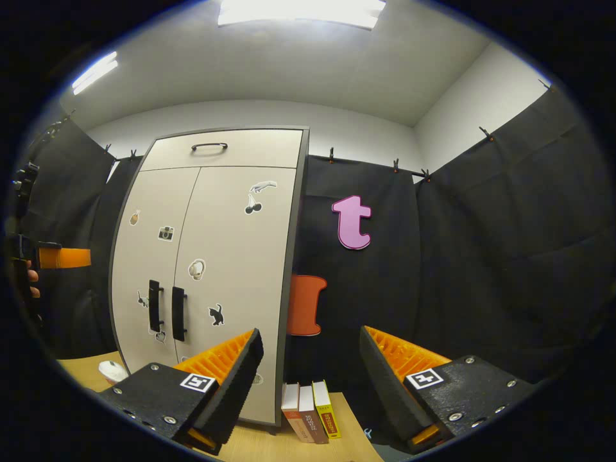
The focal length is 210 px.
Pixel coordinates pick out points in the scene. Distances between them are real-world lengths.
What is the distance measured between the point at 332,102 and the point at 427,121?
114.5cm

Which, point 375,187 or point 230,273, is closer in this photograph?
point 230,273

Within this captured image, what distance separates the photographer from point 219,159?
50.5 cm

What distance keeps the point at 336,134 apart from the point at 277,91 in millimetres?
950

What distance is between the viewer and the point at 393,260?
911 millimetres

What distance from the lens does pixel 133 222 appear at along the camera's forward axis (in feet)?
1.372

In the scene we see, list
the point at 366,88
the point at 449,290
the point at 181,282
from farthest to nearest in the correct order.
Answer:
the point at 366,88, the point at 449,290, the point at 181,282

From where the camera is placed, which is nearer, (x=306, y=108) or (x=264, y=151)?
(x=264, y=151)

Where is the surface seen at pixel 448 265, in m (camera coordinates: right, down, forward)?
(0.649, 0.175, 0.778)

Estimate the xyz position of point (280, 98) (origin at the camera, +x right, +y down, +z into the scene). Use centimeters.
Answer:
(-33.1, -179.6, 195.5)

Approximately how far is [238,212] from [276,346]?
0.357 meters

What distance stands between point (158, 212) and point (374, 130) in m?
2.244

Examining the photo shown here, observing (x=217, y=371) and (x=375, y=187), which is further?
(x=375, y=187)

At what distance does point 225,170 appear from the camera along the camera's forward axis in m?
0.495

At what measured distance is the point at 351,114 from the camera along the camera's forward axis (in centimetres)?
200.0

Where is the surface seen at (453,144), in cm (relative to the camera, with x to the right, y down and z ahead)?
(134.3, -91.7, 138.1)

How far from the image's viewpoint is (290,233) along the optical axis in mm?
448

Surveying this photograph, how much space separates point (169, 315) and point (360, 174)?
1.097m

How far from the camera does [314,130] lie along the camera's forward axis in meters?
1.858

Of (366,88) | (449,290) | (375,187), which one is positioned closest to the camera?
(449,290)

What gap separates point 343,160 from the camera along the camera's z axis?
1080mm

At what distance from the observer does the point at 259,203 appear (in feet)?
1.543

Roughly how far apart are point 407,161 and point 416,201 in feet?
3.805
